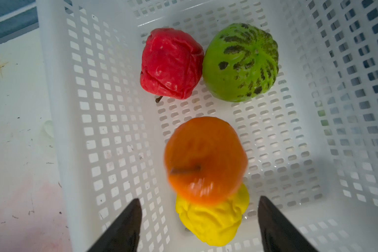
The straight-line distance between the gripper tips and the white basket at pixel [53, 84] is 13 cm.
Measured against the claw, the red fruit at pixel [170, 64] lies left.
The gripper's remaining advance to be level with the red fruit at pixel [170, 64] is 10 cm.
